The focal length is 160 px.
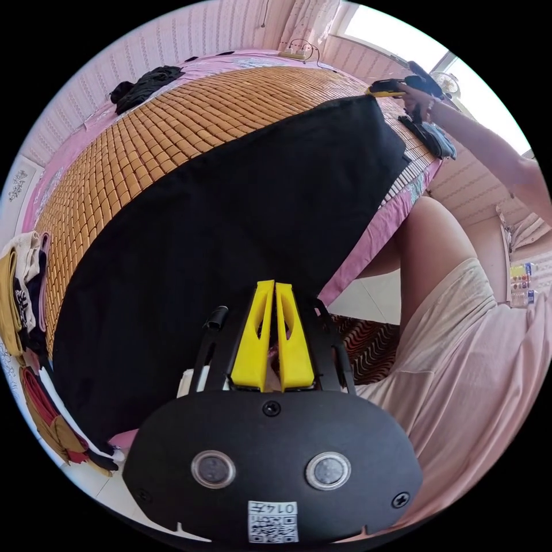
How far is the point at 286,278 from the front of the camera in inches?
7.29

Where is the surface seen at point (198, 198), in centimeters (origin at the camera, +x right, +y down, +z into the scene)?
(-10.5, -10.8, 18.1)

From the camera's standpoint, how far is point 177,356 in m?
0.15

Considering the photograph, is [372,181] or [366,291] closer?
[372,181]

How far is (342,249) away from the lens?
20.4cm

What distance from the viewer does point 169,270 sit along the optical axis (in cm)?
16.5

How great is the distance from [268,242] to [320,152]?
20.3 cm

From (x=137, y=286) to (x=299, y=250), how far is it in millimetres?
208

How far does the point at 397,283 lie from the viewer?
0.82 meters

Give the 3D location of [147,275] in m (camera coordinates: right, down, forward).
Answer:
(-0.160, -0.007, 0.159)

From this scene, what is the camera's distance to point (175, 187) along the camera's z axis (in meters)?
0.17

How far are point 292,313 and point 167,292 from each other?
0.15 m

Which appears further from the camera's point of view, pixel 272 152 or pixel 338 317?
pixel 338 317

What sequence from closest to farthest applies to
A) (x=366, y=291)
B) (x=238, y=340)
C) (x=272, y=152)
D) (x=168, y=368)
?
(x=238, y=340)
(x=168, y=368)
(x=272, y=152)
(x=366, y=291)

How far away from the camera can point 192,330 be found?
15.8 cm

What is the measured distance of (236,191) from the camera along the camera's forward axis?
0.627ft

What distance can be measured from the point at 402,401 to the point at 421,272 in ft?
0.74

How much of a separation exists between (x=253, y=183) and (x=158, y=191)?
0.14m

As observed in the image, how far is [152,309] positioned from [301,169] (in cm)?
27.9

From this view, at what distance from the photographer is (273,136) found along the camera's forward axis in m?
0.21

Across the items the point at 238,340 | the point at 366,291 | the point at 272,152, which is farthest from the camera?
the point at 366,291

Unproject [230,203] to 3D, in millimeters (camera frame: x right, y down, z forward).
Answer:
(-61, -99, 188)
